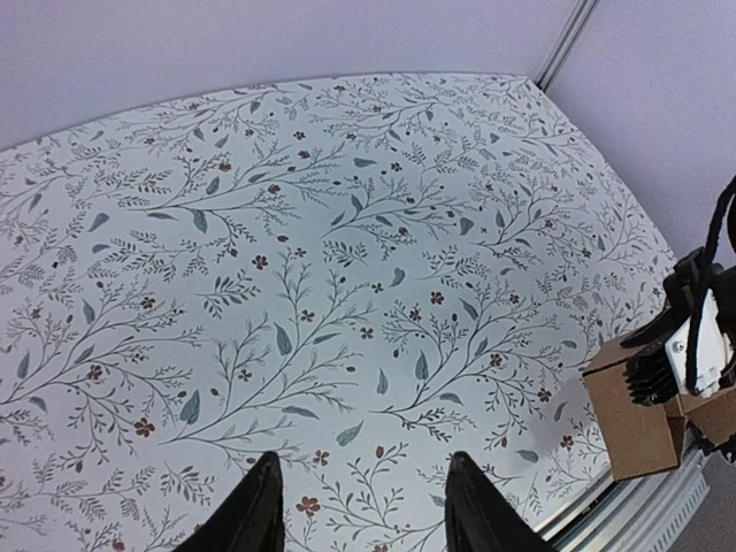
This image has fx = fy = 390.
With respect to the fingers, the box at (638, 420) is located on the right.
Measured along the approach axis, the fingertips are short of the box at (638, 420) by 0.113 m.
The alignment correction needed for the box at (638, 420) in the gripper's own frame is 0.221 m to the right and 0.128 m down.
